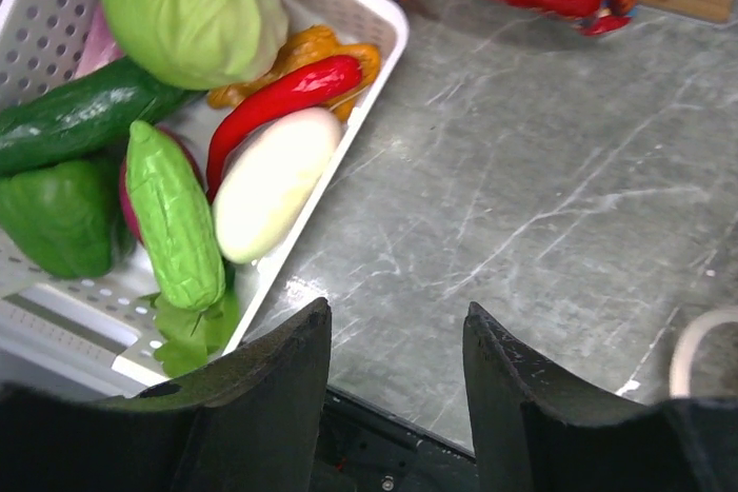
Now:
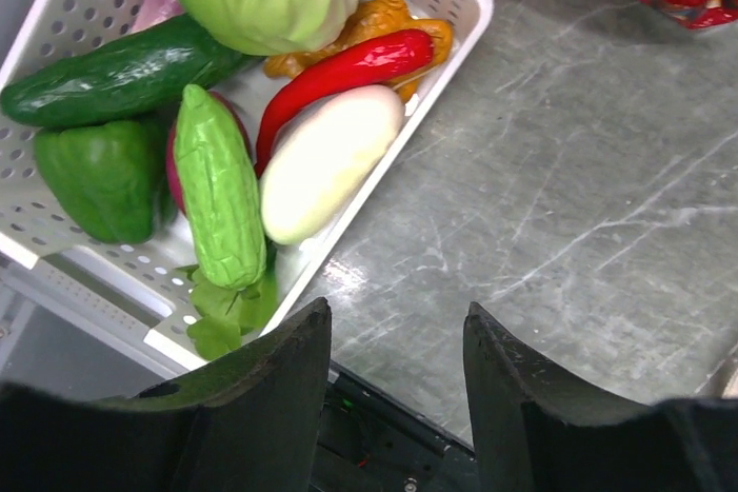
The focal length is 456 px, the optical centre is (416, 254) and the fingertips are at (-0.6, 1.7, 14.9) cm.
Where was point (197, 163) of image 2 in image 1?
[149, 193]
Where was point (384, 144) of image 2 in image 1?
[326, 161]
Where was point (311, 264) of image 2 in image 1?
[265, 281]
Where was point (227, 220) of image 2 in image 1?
[183, 244]
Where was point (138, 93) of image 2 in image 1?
[86, 133]
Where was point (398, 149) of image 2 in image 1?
[336, 164]
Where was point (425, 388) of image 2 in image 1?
[392, 387]
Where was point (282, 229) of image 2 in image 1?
[238, 249]
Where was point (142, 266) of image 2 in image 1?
[104, 298]
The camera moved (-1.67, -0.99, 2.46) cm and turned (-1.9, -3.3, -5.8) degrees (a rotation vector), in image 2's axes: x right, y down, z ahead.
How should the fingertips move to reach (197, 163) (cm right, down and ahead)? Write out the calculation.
Same point in image 1: (149, 193)
Lens distortion: small
With the camera's turn undone = (149, 193) rotated by (1.9, 3.3, 5.8) degrees = (190, 155)
Parallax in y = 155 − 163 = -8 px, too small to triangulate
Estimated depth ≈ 26.0 cm
Right of the camera ≈ -12.6 cm
Down from the camera ≈ -5.3 cm
From the fingertips = (right, down, depth) − fingertips = (-12.6, -5.3, 26.0) − (-0.6, 1.7, 14.9) = (-12.0, -7.0, 11.1) cm
Is that point where the fingertips would close? no
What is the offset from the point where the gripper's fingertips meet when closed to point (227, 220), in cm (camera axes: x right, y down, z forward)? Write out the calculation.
Same point in image 1: (183, 244)
Lens distortion: small
With the camera's turn undone = (183, 244) rotated by (1.9, 3.3, 5.8) degrees = (218, 208)
Parallax in y = 208 − 220 = -12 px
Pixels from centre = 208 − 254 = -46 px
Depth = (focal length × move down − pixels from centre × move ahead) / parallax = (456 × (-0.99) − (-46) × 2.46) / (-12) = (-451.44 − (-113.16)) / (-12) = -338.28 / (-12) = 28.2 cm
Right of the camera = (x − centre x) × depth / focal length = (227 − 416) × 28.2 / 456 = -11.7 cm
Down from the camera = (y − centre y) × depth / focal length = (220 − 254) × 28.2 / 456 = -2.1 cm
From the fingertips = (right, down, depth) − fingertips = (-11.7, -2.1, 28.2) − (-0.6, 1.7, 14.9) = (-11.1, -3.8, 13.3) cm
Is that point where the fingertips would close? no
